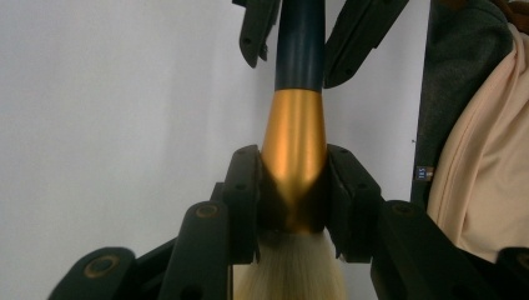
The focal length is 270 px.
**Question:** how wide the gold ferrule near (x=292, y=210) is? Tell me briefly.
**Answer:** In reality, the gold ferrule near (x=292, y=210) is 1.8 cm wide.

